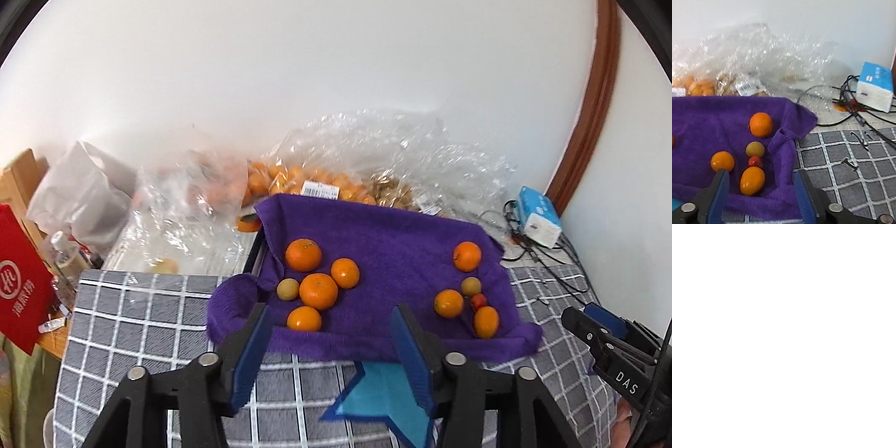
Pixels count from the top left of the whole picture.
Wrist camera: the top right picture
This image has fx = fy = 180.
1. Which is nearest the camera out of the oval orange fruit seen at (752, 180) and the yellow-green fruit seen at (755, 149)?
The oval orange fruit
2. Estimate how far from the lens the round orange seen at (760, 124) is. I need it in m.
0.285 meters
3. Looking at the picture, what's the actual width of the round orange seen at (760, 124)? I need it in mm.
39 millimeters
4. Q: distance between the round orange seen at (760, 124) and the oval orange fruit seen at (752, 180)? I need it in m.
0.097 meters
